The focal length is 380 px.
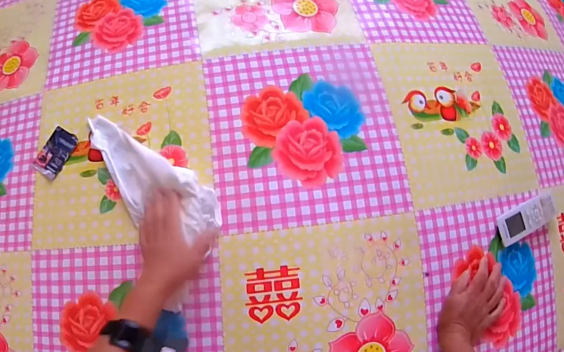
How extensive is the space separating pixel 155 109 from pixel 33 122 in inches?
9.49

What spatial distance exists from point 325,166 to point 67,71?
19.75 inches

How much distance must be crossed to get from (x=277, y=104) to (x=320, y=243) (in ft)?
0.752

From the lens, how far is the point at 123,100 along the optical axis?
1.927 ft

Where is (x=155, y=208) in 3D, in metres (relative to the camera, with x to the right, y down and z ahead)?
(-0.180, 0.046, 0.513)

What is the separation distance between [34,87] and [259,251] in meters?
0.527

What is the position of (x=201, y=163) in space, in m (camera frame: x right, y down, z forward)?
(-0.124, -0.019, 0.565)

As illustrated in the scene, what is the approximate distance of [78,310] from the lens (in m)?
0.477

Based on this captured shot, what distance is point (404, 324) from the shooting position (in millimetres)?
516

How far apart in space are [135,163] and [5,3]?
0.630 meters

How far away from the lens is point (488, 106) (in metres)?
0.644

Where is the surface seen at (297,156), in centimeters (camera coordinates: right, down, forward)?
(2.4, -3.0, 58.1)

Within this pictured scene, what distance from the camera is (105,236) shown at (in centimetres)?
52.1

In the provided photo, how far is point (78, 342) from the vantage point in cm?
46.3

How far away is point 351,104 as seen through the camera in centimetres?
61.9

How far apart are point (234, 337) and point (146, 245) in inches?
7.18

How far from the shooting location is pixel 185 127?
57.8 centimetres

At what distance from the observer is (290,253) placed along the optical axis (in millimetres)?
534
